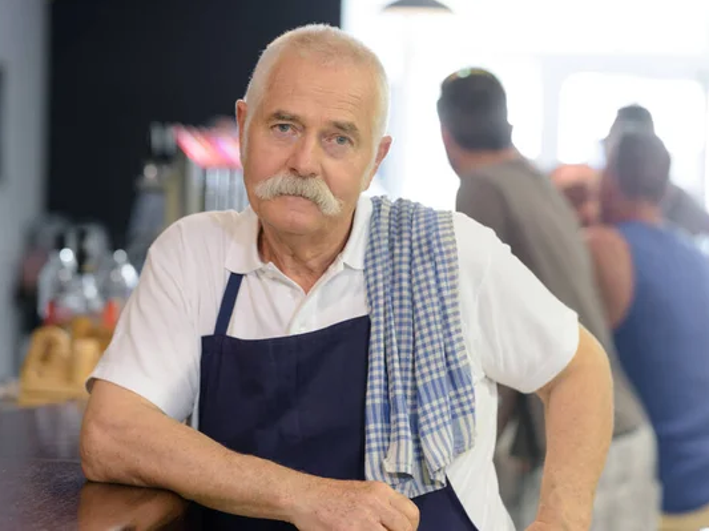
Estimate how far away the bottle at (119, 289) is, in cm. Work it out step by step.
Opposite edges: (128, 259), (102, 324)
True size: about 24.2 cm
Size in the image = sqrt((128 - 102)^2 + (324 - 259)^2) = 70 px
Focal length: about 1180 px
Distance = focal length * true size / size in the image = 1180 * 24.2 / 70 = 407.9 cm
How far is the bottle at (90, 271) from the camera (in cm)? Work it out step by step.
Opposite edges: (81, 227), (96, 316)
True size: about 27.3 cm
Size in the image = sqrt((96 - 81)^2 + (316 - 227)^2) = 90 px
Distance = focal length * true size / size in the image = 1180 * 27.3 / 90 = 357.9 cm
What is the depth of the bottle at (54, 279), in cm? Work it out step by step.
Opposite edges: (75, 234), (37, 313)
True size: about 28.1 cm
Size in the image = sqrt((75 - 37)^2 + (313 - 234)^2) = 88 px
Distance = focal length * true size / size in the image = 1180 * 28.1 / 88 = 376.8 cm
